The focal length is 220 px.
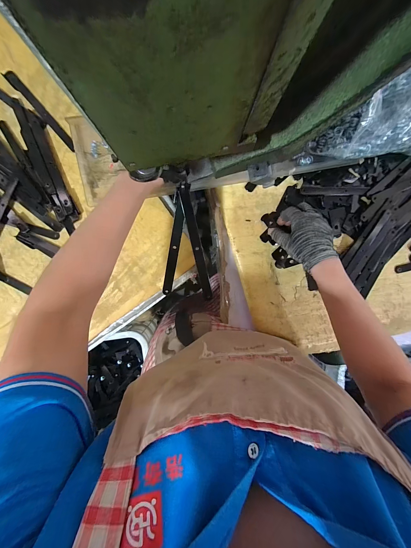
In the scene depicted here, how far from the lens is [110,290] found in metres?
0.520

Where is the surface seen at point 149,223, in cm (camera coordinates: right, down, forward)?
(-13.2, -11.9, 51.8)

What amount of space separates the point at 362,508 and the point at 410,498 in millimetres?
39

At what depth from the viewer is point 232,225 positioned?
0.457 m

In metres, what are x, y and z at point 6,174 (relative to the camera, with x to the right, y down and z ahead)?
(-0.448, -0.225, 0.492)

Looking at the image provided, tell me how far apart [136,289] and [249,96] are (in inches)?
18.80

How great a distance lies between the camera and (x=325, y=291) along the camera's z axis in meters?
0.359

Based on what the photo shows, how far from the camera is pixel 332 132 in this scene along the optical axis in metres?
0.401

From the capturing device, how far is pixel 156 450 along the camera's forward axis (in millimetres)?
163

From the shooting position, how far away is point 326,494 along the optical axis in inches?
5.71

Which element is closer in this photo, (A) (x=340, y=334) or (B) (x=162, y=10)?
(B) (x=162, y=10)

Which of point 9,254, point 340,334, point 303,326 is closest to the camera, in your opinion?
point 340,334

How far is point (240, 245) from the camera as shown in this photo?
0.460 m

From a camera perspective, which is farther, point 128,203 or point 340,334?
point 340,334

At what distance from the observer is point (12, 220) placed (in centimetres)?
49.8

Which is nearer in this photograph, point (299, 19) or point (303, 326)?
point (299, 19)

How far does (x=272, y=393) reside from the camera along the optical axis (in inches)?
7.37

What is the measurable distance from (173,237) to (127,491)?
320 mm

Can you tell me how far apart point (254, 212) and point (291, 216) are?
3.30 inches

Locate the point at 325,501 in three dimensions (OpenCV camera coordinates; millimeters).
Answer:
(78, 149, 142)

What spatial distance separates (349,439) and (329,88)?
0.237 m

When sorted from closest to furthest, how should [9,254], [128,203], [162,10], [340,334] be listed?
1. [162,10]
2. [128,203]
3. [340,334]
4. [9,254]

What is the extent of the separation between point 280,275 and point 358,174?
0.284m
